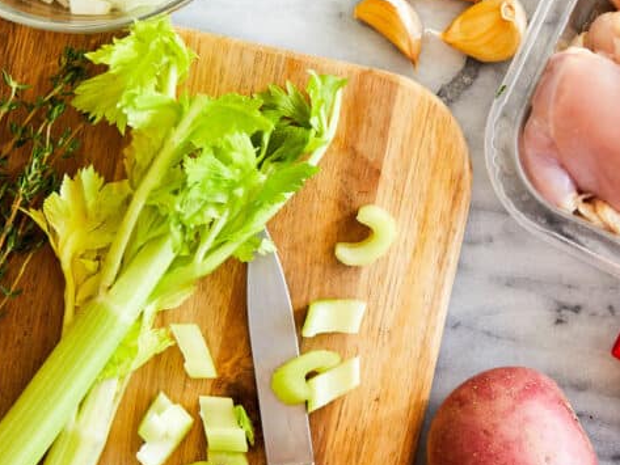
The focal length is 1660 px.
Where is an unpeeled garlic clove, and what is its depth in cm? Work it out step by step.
Location: (488, 29)
Edge pixels: (445, 42), (526, 13)
Size in the image = √((526 − 445)² + (42 − 13)²) = 86 px
Physical size ≈ 3.5 cm
Distance from the camera = focal length × physical size / size in the image = 1660 × 3.5 / 86 = 67.6 cm
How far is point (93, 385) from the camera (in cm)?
62.7
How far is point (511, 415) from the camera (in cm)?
62.6
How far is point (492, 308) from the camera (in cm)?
68.3
